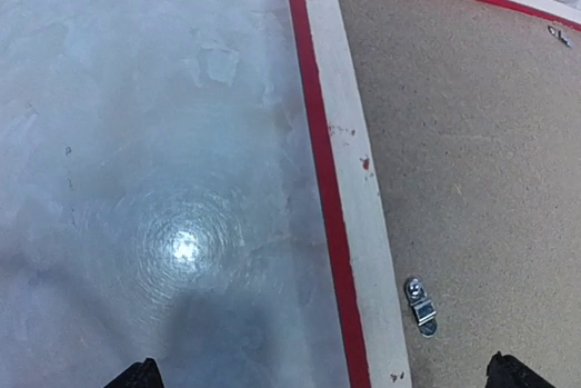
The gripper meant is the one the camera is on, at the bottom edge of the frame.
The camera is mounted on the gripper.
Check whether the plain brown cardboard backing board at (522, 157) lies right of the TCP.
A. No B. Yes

B. Yes

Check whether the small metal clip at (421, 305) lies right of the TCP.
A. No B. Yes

B. Yes

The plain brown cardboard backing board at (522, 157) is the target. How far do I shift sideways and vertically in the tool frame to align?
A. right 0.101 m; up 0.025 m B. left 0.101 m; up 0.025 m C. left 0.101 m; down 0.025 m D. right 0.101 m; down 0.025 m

A. right 0.101 m; up 0.025 m

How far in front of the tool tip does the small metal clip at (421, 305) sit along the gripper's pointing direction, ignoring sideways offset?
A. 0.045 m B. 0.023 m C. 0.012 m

A. 0.045 m

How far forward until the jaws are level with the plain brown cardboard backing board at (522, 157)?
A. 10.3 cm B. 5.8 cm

A. 10.3 cm

